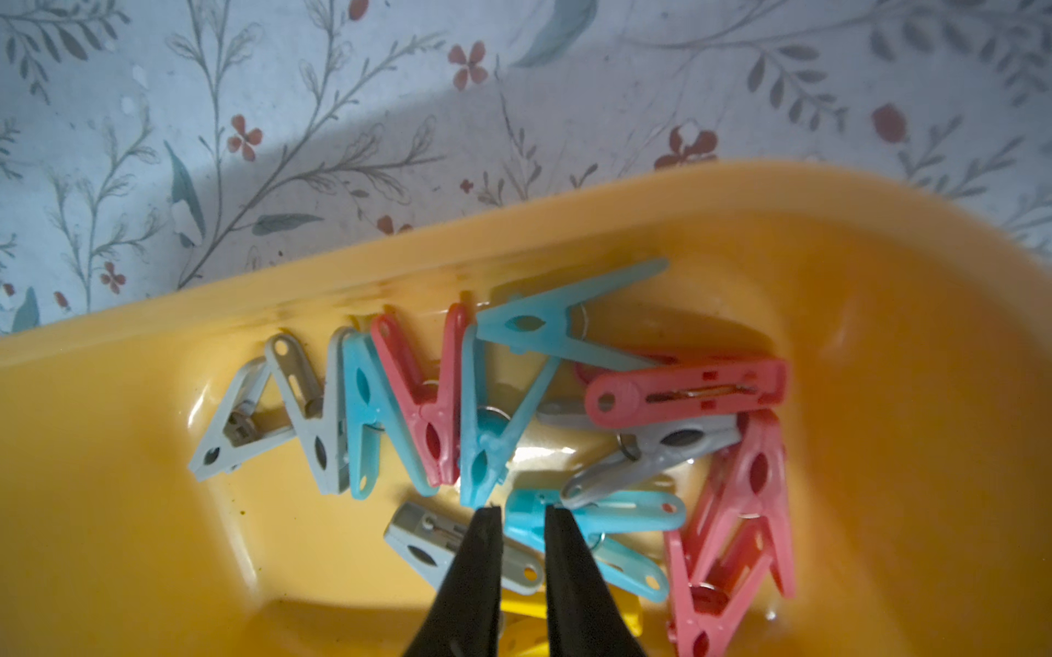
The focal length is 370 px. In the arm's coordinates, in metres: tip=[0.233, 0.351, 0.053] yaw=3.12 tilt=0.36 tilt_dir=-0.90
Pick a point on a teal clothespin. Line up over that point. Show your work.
Teal clothespin: pixel (615, 509)
Where the gripper would land: (547, 459)
Error right in the picture ≈ 0.023 m
Error up in the picture ≈ -0.010 m
Picture right, in the arm's axes = (cos(yaw), sin(yaw)) = (cos(3.12), sin(3.12)) = (-1.000, 0.022)
Picture up, in the arm's axes = (-sin(yaw), cos(yaw)) = (-0.022, -1.000)
Move = error right × picture right + error up × picture up = 0.023 × (-1.000, 0.022) + (-0.010) × (-0.022, -1.000) = (-0.023, 0.011) m
Target = tip + move = (0.233, 0.351) + (-0.023, 0.011) = (0.210, 0.362) m
Distance to move = √((-0.023)² + 0.011²) = 0.025 m
Lined up before the move (within 0.02 m)? 0.025 ≥ 0.02, so no
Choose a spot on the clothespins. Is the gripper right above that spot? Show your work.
Clothespins: pixel (489, 433)
Where the gripper would land: (547, 459)
Error right in the picture ≈ -0.017 m
Error up in the picture ≈ 0.013 m
Picture right, in the arm's axes = (cos(yaw), sin(yaw)) = (cos(3.12), sin(3.12)) = (-1.000, 0.022)
Picture up, in the arm's axes = (-sin(yaw), cos(yaw)) = (-0.022, -1.000)
Move = error right × picture right + error up × picture up = -0.017 × (-1.000, 0.022) + 0.013 × (-0.022, -1.000) = (0.017, -0.013) m
Target = tip + move = (0.233, 0.351) + (0.017, -0.013) = (0.250, 0.338) m
Distance to move = √(0.017² + (-0.013)²) = 0.021 m
Lined up (within 0.02 m)? 0.021 ≥ 0.02, so no
